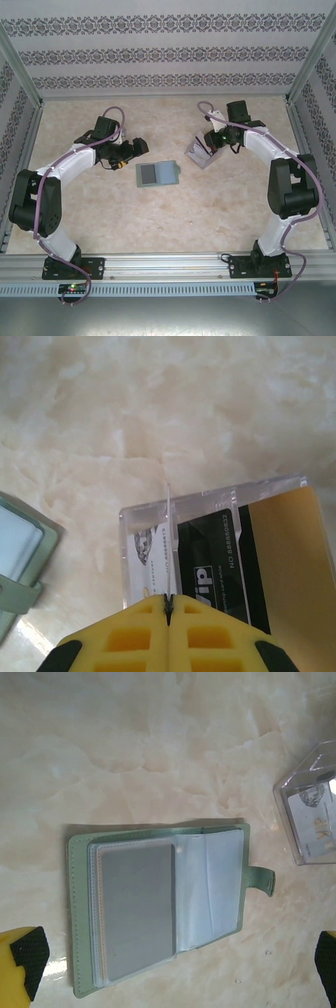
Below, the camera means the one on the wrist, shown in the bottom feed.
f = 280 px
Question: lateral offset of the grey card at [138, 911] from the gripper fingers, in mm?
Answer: left: 29mm

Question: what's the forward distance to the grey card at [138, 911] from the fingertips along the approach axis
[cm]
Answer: 7.7cm

